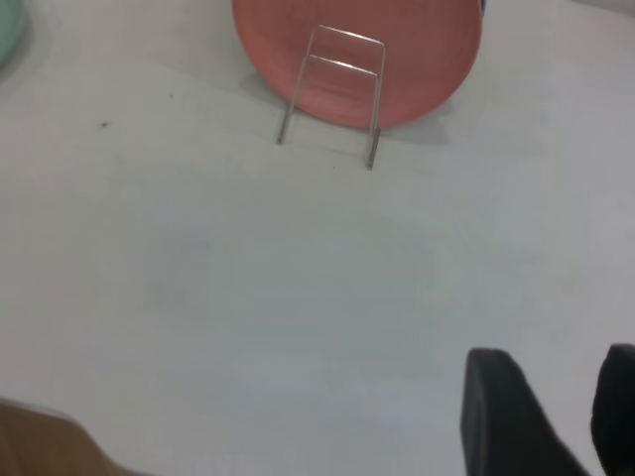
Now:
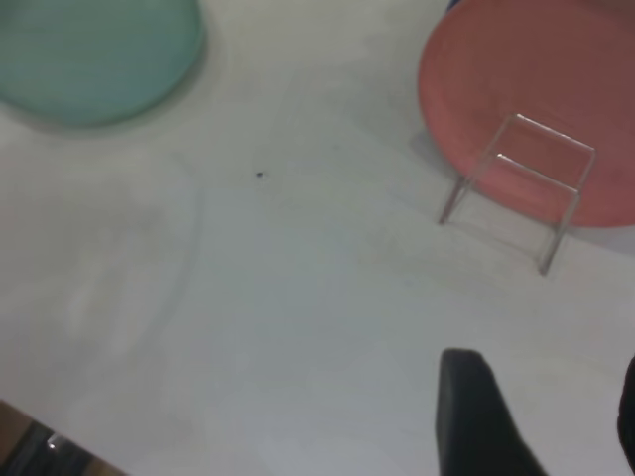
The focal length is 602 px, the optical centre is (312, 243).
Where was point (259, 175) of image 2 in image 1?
[102, 125]
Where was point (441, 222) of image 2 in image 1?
[278, 142]
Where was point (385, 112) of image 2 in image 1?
[212, 63]
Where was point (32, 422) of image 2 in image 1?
out of view
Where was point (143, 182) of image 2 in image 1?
out of view
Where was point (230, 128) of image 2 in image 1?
[67, 92]
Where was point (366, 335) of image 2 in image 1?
[232, 242]
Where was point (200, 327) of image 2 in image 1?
[72, 264]
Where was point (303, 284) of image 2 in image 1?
[165, 211]
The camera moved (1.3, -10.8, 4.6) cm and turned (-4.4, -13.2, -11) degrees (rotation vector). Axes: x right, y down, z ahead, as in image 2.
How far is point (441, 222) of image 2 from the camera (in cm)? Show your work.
Match in image 1: (278, 142)
Lens distortion: small
Corrected for the turn = (278, 142) rotated by (4.4, 13.2, 11) degrees = (443, 100)
Disparity in y = 100 - 222 = -122 px
Pixels from centre = 100 - 243 = -143 px
Depth = (focal length × move down - pixels from centre × move ahead) / disparity = (602 × (-10.8) - (-143) × 4.6) / (-122) = (-6501.6 - (-657.8)) / (-122) = -5843.8 / (-122) = 47.9 cm
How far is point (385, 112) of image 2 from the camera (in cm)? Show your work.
Match in image 1: (212, 63)
Lens distortion: small
Corrected for the turn = (212, 63) rotated by (4.4, 13.2, 11) degrees = (392, 10)
Disparity in y = 10 - 112 = -102 px
Pixels from centre = 10 - 243 = -233 px
Depth = (focal length × move down - pixels from centre × move ahead) / disparity = (602 × (-10.8) - (-233) × 4.6) / (-102) = (-6501.6 - (-1071.8)) / (-102) = -5429.8 / (-102) = 53.2 cm
